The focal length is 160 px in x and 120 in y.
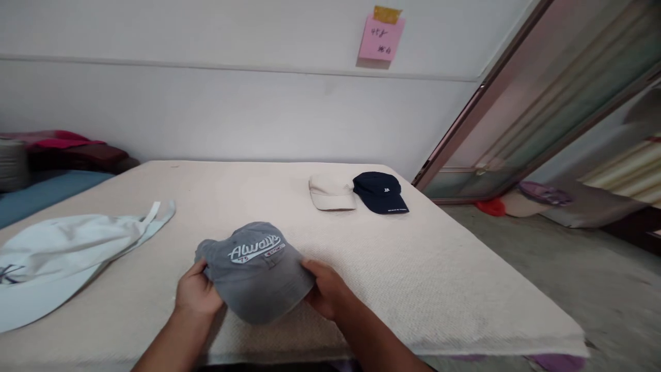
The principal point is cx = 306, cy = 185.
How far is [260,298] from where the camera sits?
0.778 ft

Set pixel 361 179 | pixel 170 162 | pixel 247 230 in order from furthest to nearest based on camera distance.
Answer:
pixel 170 162
pixel 361 179
pixel 247 230

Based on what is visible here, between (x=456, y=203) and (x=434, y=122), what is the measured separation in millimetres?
1012

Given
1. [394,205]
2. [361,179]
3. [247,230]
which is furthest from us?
[361,179]

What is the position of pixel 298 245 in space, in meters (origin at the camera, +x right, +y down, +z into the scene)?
(-0.022, 0.206, 0.425)

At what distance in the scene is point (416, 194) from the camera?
666mm

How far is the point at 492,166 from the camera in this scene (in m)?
1.044

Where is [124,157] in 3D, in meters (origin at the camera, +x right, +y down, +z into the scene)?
(-0.868, -0.189, 0.778)

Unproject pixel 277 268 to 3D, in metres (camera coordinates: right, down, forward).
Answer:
(-0.049, 0.182, 0.272)

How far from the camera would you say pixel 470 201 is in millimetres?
1308

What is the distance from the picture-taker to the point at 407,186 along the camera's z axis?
2.376 ft

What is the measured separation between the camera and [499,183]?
1.183 meters

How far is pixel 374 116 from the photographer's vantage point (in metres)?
0.782

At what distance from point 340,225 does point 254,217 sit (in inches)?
10.54

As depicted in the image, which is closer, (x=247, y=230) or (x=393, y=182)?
(x=247, y=230)

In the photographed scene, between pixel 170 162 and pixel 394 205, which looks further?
pixel 170 162

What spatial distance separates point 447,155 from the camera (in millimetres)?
910

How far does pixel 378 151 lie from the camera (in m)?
0.950

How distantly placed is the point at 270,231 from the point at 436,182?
54.82 inches

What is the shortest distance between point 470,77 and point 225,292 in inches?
47.37

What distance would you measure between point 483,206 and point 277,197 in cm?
163.6

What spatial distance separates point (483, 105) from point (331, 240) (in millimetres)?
1055
